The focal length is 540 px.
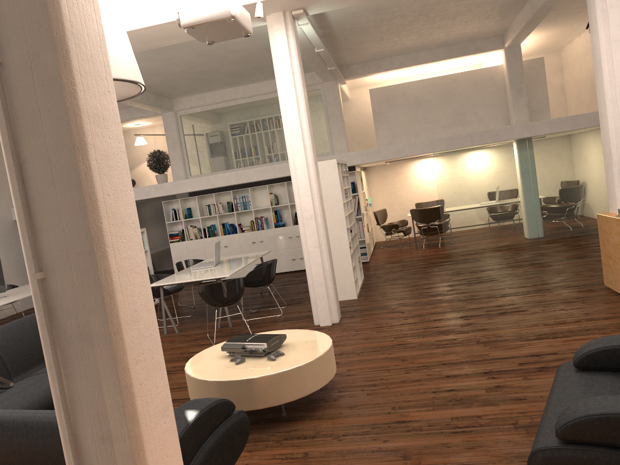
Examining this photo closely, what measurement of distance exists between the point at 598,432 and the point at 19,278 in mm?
16119

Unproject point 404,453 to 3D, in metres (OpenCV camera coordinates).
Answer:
(0.77, 1.81, 4.39)

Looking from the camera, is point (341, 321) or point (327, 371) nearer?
point (327, 371)

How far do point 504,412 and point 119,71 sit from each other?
4983 mm

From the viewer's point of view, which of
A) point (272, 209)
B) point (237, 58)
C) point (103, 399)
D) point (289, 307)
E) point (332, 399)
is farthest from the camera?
point (272, 209)

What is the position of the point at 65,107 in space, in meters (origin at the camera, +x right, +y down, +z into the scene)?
(-1.04, -0.53, 2.29)

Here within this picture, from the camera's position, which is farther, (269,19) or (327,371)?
(269,19)

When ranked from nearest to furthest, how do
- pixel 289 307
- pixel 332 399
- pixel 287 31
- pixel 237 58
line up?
pixel 332 399 → pixel 287 31 → pixel 289 307 → pixel 237 58

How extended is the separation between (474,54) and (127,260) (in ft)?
44.0

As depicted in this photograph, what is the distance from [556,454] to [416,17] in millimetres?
9722

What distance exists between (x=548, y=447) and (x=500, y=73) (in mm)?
13096

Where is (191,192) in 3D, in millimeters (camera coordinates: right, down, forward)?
(-3442, -1153, 15615)

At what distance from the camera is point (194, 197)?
15382mm

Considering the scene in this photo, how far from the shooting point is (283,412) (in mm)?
5476

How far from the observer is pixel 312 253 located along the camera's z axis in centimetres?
863

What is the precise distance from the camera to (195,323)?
34.2ft

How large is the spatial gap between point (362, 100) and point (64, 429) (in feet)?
55.9

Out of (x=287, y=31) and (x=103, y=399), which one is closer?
(x=103, y=399)

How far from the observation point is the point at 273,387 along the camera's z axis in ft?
16.8

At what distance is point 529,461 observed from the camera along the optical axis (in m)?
3.15

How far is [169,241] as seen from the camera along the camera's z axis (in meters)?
15.4

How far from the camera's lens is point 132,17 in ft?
26.2

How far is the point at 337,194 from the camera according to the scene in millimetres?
10188
